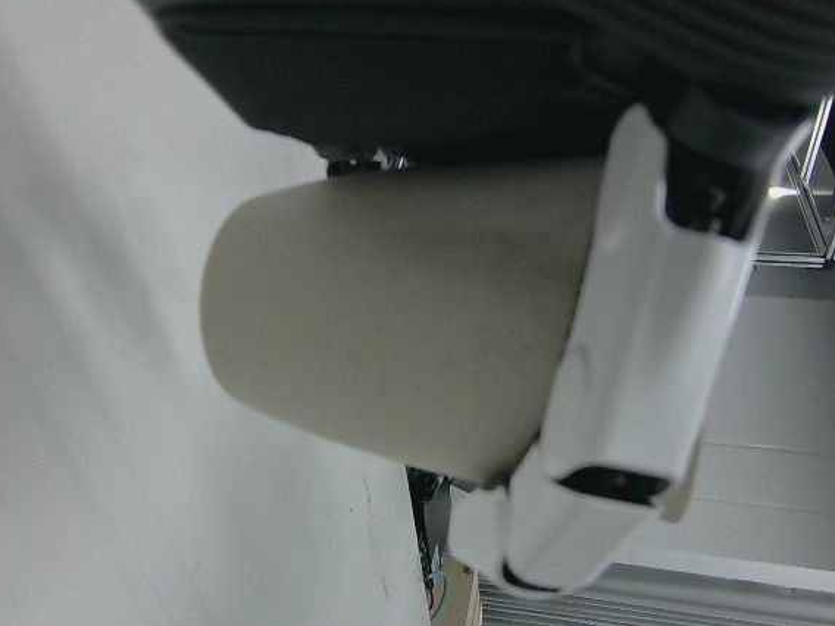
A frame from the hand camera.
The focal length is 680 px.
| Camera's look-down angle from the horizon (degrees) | 14° |
